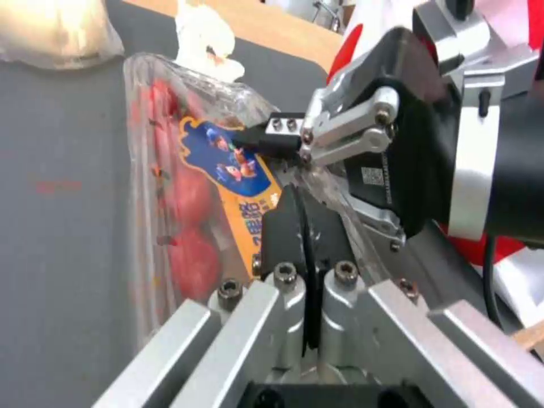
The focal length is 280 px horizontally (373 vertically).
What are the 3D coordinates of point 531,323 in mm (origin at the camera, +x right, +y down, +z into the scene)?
(205, 69, 216)

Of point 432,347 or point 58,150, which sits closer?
point 432,347

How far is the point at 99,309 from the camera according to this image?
0.389 feet

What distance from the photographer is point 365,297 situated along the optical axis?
82 mm

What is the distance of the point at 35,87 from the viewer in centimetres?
18.5

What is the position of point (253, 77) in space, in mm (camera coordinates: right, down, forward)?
(-22, -116, 333)

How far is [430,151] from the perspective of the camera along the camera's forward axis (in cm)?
11.1

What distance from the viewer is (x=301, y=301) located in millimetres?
89

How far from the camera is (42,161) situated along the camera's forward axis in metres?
0.153

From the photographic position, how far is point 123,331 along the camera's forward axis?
117mm

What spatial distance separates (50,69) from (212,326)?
214 millimetres

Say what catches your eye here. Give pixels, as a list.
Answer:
- clamshell tray (186,187)

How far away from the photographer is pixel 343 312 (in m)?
0.088

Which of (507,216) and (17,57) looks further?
(17,57)

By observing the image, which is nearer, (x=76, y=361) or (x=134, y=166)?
(x=76, y=361)

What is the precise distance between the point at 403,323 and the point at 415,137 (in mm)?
64

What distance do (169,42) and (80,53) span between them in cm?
11.4

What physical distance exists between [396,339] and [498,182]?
0.067 m
